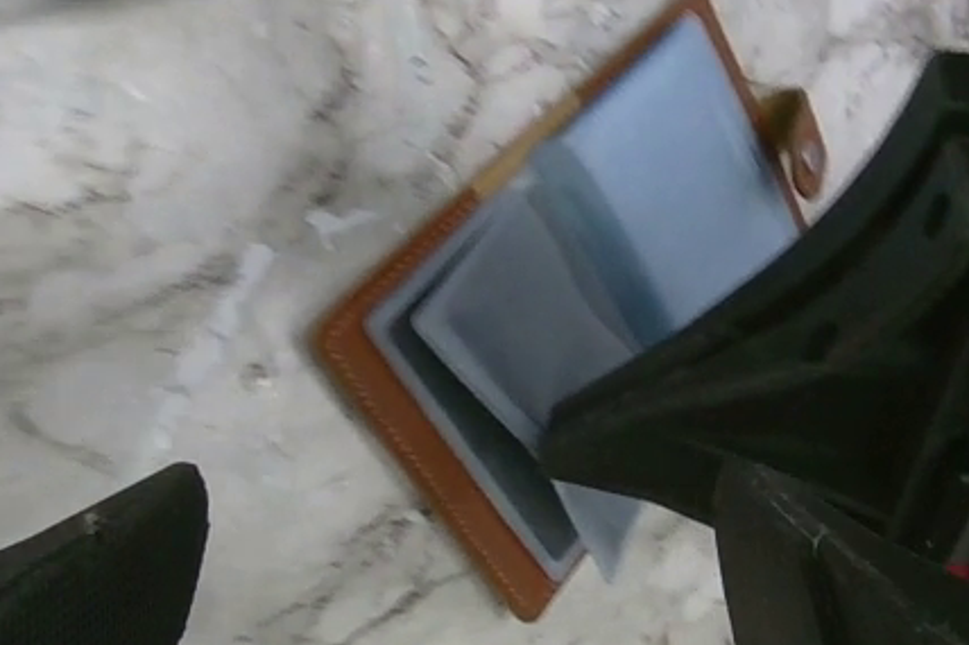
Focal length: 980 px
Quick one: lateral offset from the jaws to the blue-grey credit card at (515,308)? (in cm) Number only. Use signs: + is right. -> 1.0
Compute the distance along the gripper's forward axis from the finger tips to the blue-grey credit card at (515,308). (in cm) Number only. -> 9.2
